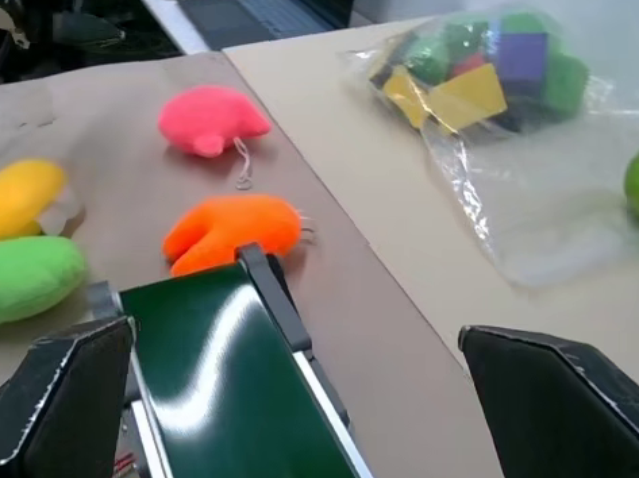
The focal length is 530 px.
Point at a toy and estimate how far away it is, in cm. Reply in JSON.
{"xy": [222, 224], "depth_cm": 39.9}
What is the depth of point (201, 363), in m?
0.30
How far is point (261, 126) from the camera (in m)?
0.52
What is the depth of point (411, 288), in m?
0.42
